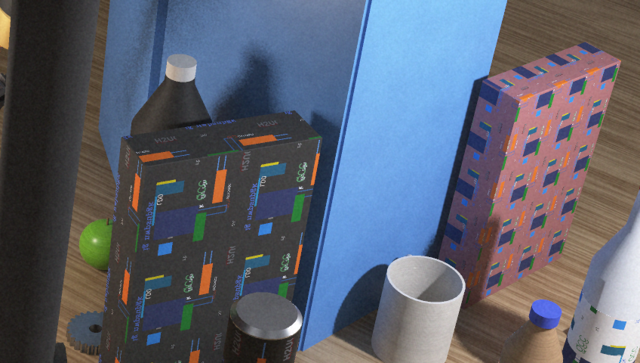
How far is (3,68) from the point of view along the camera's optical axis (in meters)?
2.007

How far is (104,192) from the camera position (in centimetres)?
178.9

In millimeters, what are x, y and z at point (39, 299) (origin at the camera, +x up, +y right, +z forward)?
(-94, -225, 1152)

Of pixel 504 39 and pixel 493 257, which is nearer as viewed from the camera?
pixel 493 257

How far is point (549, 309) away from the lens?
141.3 cm

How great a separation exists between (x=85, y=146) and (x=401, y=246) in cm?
47.3

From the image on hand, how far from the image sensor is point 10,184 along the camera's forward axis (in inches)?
41.87

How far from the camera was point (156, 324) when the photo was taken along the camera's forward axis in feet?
4.702

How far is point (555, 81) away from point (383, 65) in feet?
0.872

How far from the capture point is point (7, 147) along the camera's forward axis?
3.419 ft

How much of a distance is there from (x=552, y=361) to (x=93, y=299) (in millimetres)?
521

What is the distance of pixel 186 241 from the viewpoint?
139.3 centimetres

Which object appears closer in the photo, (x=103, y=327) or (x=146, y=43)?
(x=103, y=327)

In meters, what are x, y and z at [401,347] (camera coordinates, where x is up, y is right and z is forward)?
(-0.182, 0.089, 1.573)

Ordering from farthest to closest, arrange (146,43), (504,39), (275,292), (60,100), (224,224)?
(504,39), (146,43), (275,292), (224,224), (60,100)

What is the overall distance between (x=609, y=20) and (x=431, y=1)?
1113 mm

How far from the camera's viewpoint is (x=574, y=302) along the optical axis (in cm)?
175.1

